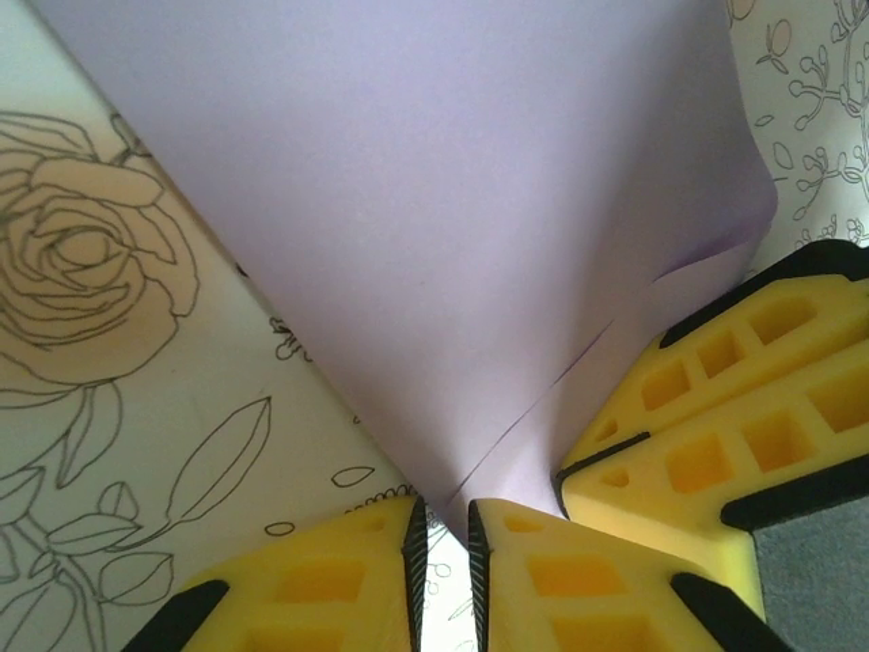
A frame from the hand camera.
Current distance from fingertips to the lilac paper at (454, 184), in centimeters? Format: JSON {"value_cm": 5.8}
